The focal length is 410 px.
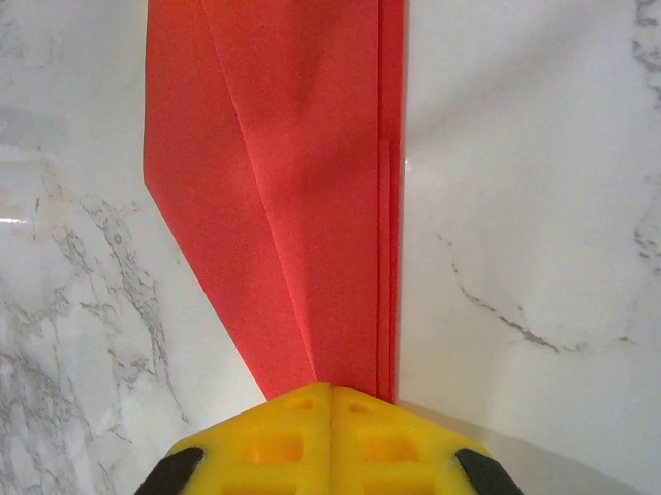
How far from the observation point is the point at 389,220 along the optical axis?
3.32 inches

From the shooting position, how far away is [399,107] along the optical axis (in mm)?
84

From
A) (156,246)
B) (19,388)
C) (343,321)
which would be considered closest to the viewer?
(343,321)

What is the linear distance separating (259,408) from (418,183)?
0.178 feet

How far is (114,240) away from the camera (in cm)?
15.4

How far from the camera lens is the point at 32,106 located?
0.649 ft

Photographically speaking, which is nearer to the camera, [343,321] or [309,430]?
[309,430]

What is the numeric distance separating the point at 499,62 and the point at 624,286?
44mm

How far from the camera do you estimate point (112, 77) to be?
0.153 metres

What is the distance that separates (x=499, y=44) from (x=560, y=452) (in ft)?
0.238

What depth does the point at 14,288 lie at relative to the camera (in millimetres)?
215

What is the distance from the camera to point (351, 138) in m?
0.089

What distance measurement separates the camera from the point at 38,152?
19.5 cm

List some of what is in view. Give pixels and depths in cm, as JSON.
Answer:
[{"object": "red paper", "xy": [301, 186], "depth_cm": 9.8}]

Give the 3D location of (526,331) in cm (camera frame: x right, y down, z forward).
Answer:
(3.5, 1.4, 7.1)

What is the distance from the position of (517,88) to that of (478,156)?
0.013 m

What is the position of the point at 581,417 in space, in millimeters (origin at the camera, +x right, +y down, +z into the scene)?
(42, 28, 67)

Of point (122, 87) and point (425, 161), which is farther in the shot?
point (122, 87)
